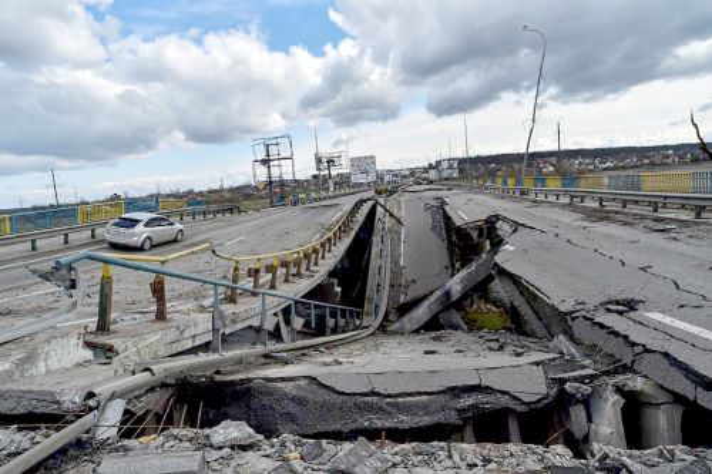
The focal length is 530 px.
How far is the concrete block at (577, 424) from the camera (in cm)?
481.6
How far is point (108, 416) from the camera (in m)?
4.152
